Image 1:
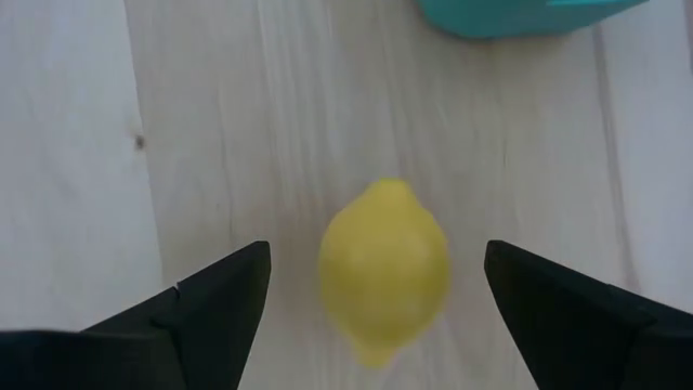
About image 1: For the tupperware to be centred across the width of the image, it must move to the left.
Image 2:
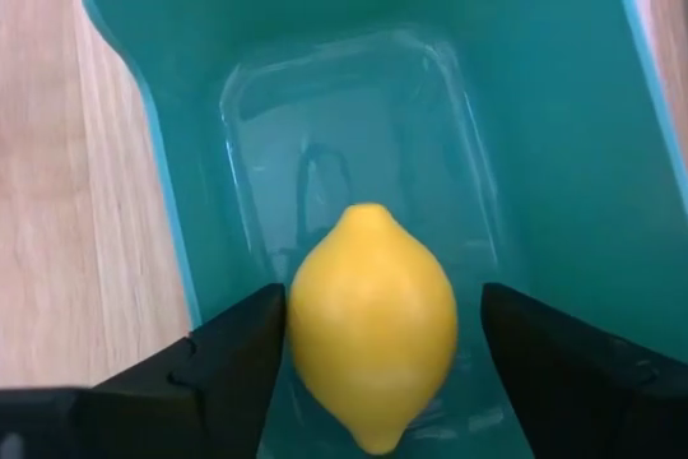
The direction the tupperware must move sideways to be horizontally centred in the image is left.
